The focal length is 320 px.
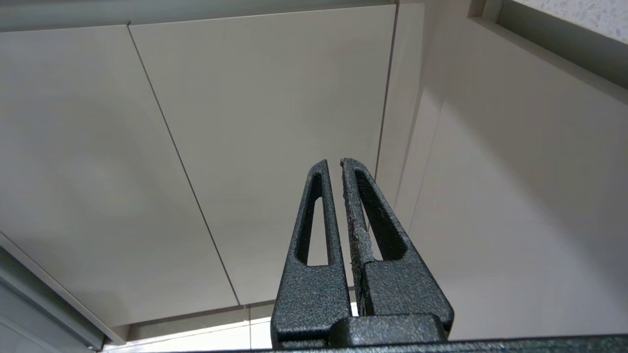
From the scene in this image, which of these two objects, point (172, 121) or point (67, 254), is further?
point (67, 254)

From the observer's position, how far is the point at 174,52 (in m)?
0.37

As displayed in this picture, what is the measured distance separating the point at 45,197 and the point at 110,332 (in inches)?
16.33

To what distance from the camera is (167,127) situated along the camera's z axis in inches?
17.47

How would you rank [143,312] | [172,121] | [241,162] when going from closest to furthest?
[172,121], [241,162], [143,312]

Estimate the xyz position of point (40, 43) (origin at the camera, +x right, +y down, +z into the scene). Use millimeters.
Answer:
(-302, -148, 344)

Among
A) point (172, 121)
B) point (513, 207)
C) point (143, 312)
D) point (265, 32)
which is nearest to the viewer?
point (513, 207)

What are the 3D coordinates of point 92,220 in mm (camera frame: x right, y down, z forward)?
(-381, 73, 536)

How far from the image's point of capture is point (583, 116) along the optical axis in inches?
9.21

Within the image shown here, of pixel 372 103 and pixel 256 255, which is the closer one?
pixel 372 103

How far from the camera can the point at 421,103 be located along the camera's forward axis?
44.9 cm

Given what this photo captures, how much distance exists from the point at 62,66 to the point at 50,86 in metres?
0.04

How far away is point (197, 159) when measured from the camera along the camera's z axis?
0.48 metres

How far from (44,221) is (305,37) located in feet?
1.72

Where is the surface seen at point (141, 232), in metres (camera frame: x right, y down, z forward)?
(-0.319, 0.099, 0.575)

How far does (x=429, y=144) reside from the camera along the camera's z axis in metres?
0.45

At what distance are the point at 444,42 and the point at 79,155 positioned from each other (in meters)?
0.51

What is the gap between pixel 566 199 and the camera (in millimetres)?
257

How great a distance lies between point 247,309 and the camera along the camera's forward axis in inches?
30.83

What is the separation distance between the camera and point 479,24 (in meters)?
0.32

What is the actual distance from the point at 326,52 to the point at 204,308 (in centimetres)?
66.8

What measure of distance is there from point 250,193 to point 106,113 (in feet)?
0.79

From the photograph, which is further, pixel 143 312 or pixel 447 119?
pixel 143 312
